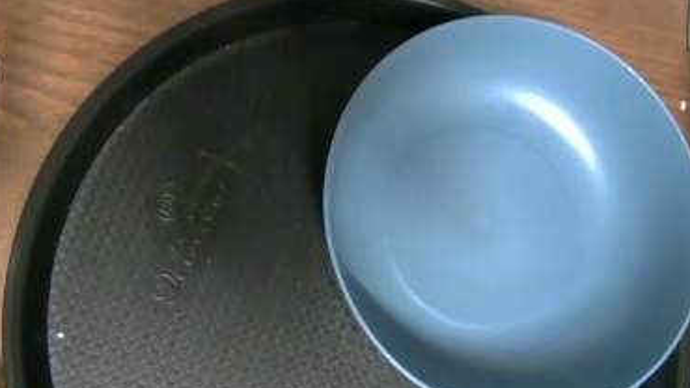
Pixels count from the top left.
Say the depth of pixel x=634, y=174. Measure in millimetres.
351mm.
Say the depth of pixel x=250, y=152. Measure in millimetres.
329mm.
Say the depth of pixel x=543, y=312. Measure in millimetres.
346mm.
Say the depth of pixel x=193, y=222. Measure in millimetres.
313mm.
